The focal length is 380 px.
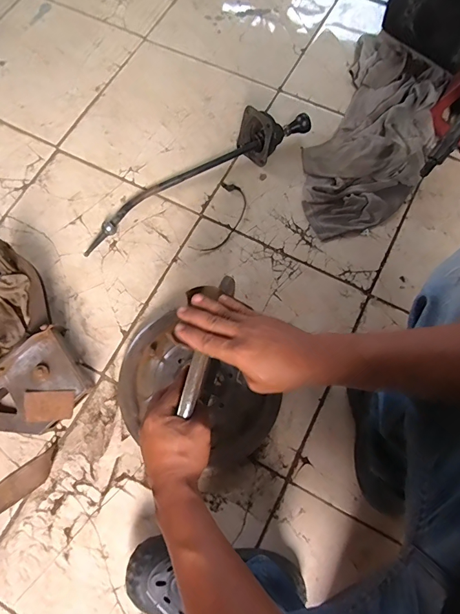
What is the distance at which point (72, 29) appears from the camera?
3.211 feet

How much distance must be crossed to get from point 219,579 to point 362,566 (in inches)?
16.87

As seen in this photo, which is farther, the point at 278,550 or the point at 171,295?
the point at 171,295

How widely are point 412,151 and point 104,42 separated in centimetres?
81.4

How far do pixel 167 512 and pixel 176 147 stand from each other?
0.783 m

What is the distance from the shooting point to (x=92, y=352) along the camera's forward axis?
2.493ft

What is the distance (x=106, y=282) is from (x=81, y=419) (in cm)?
28.2

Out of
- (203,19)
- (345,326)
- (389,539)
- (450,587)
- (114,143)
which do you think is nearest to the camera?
(450,587)

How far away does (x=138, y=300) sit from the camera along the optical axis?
79.3 centimetres

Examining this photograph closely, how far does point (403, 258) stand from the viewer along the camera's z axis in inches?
31.34

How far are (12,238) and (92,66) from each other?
1.607 feet

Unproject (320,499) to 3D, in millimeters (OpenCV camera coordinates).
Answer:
(160, 339, 662)

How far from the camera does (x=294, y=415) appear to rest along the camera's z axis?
0.701m

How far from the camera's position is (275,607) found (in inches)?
12.44

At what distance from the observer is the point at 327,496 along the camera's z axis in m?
0.664

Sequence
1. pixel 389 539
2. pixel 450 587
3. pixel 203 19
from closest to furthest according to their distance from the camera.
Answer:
pixel 450 587
pixel 389 539
pixel 203 19

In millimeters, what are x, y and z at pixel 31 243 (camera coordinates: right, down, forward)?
(-438, -141, 834)

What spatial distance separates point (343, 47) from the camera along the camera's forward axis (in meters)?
0.946

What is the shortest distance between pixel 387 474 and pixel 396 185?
59.7cm

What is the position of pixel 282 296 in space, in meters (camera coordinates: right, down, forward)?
(0.109, -0.021, 0.787)

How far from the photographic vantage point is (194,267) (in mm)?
808

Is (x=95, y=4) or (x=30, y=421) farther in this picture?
(x=95, y=4)

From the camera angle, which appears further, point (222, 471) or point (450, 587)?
point (222, 471)
